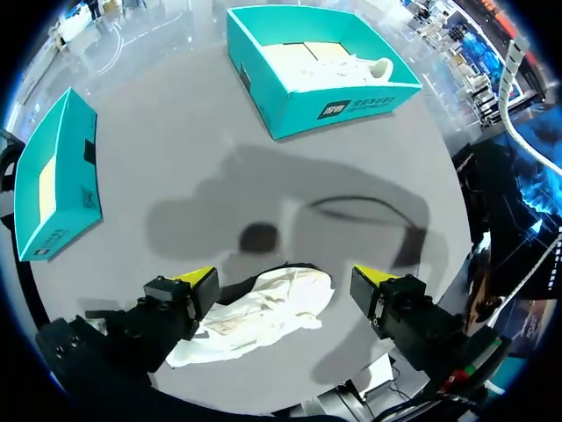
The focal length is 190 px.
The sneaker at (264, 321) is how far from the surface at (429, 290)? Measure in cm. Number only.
49.2
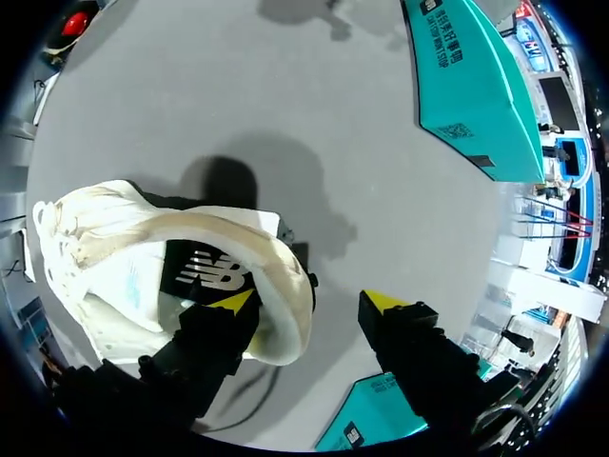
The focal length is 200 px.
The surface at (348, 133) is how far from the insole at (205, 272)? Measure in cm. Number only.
18.6
